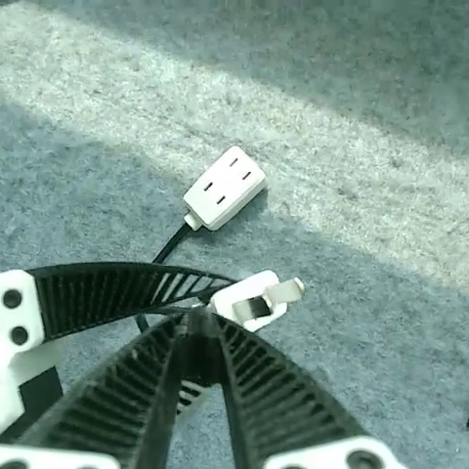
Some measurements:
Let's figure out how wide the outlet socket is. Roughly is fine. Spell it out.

three centimetres

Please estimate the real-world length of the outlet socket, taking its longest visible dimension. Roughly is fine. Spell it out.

six centimetres

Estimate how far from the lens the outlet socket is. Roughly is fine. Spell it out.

twenty-seven centimetres

